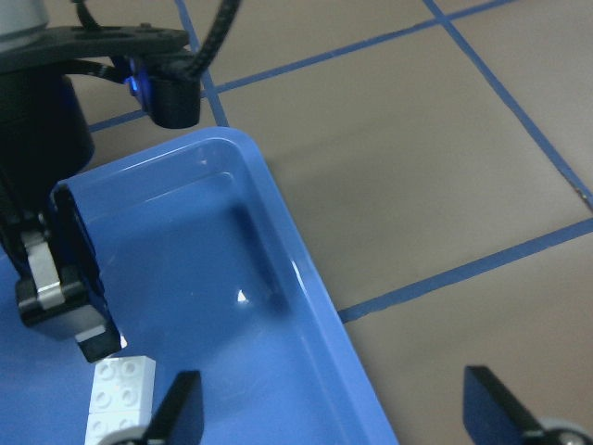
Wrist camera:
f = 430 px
1. Which is further off, point <164, 257> or point <322, 69>?
Point <322, 69>.
2. Point <334, 48> is less than 0.6 metres from camera, true? Answer yes or no.
Yes.
3. Identify whichever of point <126, 356> and point <117, 75> lies farther from the camera.
Point <126, 356>.
4. Give an estimate of the distance between point <542, 202> and point <117, 75>.
0.299 metres.
5. What's the z-distance of point <463, 133> from the camera?
0.358 metres.
